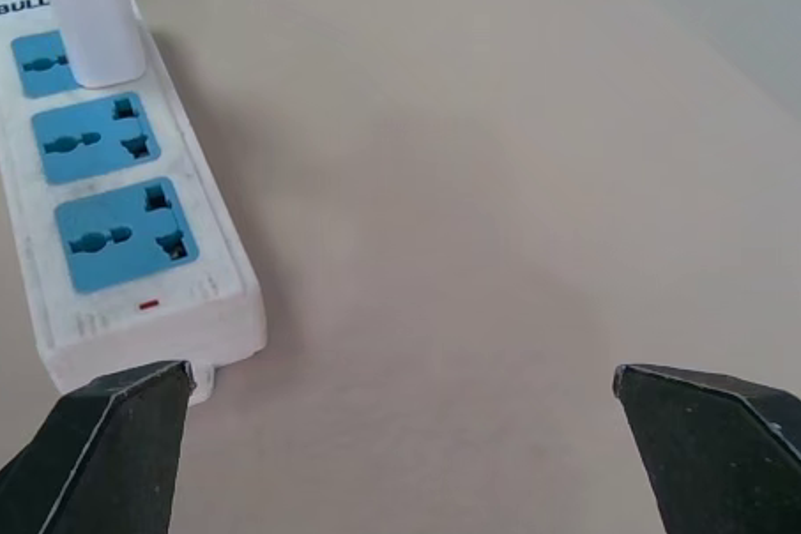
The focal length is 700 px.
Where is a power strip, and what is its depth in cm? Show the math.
Location: (137, 273)
Endpoints: (9, 205), (205, 164)
Span in the image = √((205 - 9)² + (205 - 164)²) = 200 px
True span ≈ 5.4 cm
Depth = focal length × true span / span in the image = 700 × 5.4 / 200 = 18.9 cm
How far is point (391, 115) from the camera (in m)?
0.267
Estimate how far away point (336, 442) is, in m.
0.188
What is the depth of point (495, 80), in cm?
28.3
